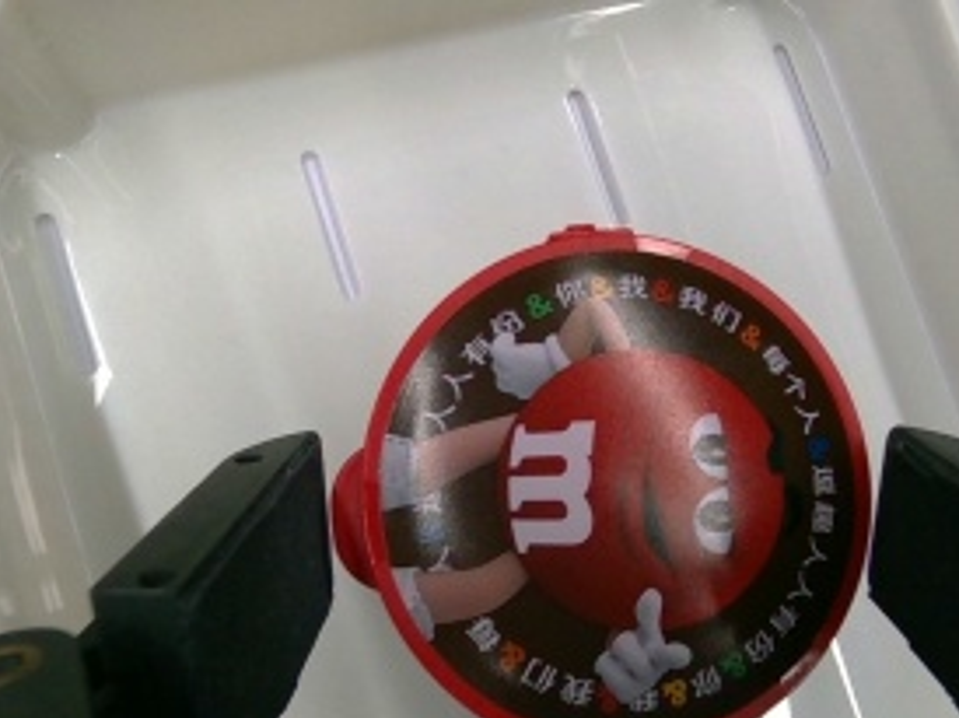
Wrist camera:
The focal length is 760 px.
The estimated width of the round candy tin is 55 mm.
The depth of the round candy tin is 79 mm.
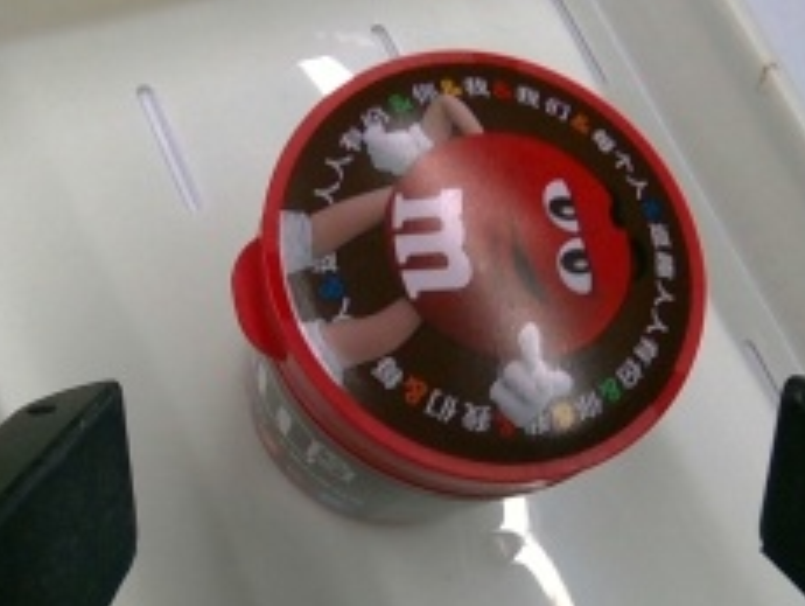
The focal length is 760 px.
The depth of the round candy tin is 102 mm.
